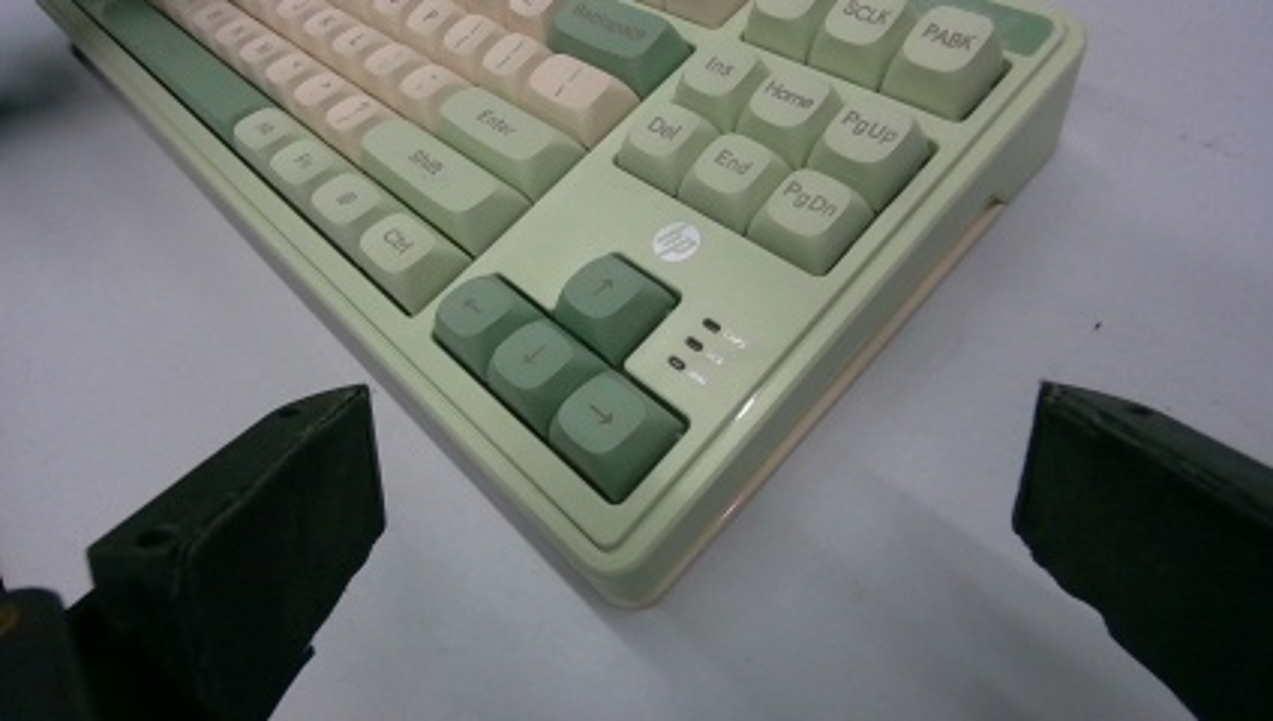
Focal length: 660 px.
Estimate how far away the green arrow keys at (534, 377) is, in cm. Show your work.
Real span ~ 1.7 cm
Opposite edges: (508, 404), (572, 340)
Span in the image = sqrt((572 - 508)**2 + (404 - 340)**2) = 91 px
Depth = focal length * real span / span in the image = 660 * 1.7 / 91 = 12.3 cm
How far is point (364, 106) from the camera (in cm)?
17.2
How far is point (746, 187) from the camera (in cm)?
12.9
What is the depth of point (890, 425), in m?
0.13
